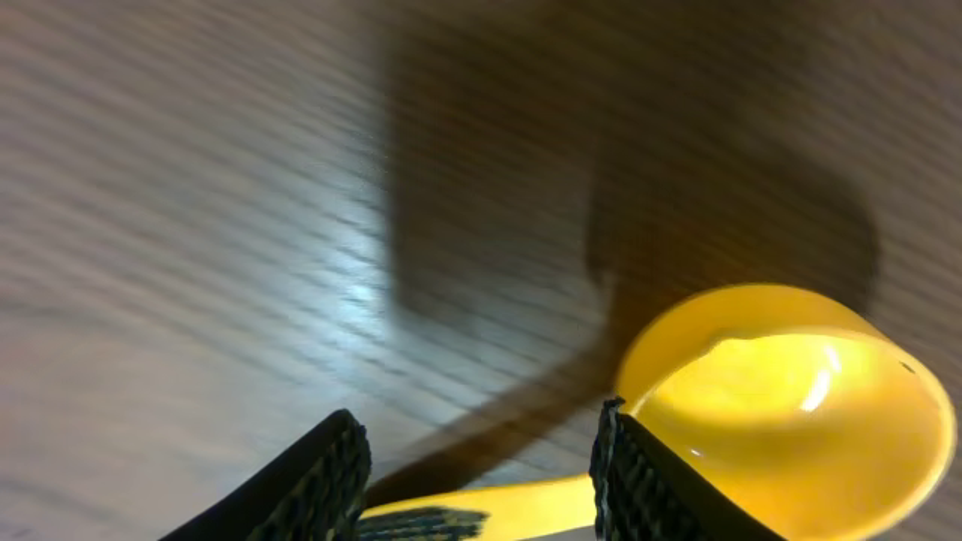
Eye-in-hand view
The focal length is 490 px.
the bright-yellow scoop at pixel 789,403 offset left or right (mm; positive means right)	76
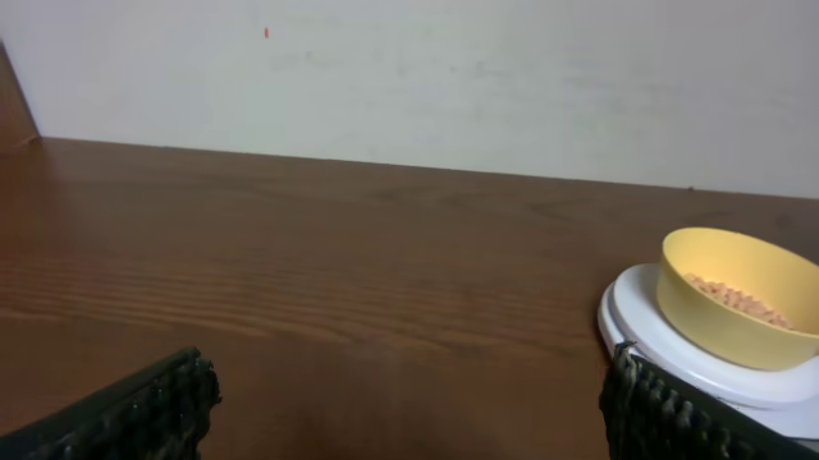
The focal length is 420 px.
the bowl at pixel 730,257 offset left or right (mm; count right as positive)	258
